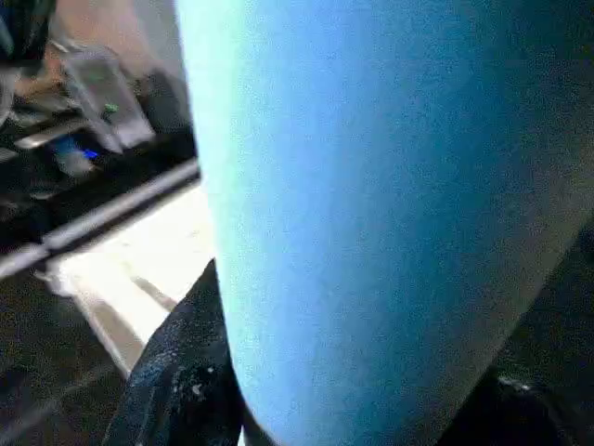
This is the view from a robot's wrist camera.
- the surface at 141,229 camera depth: 0.511 metres
